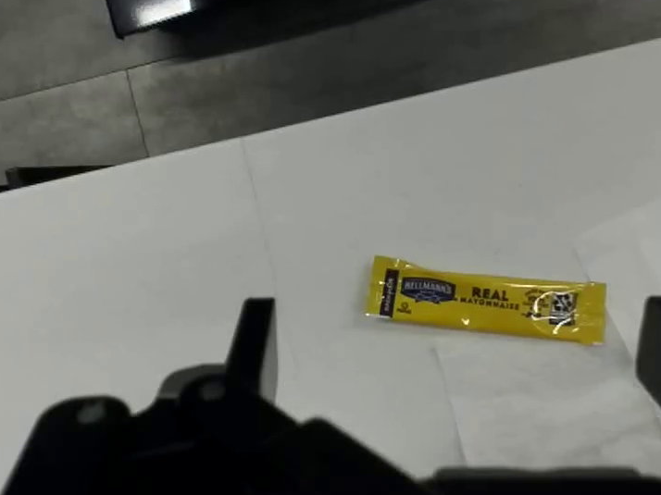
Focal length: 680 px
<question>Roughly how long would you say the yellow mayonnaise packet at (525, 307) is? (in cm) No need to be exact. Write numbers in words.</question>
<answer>eleven centimetres</answer>
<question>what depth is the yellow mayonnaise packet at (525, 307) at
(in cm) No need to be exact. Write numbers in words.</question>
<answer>thirty-one centimetres</answer>
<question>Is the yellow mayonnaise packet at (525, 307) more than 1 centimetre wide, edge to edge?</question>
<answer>yes</answer>
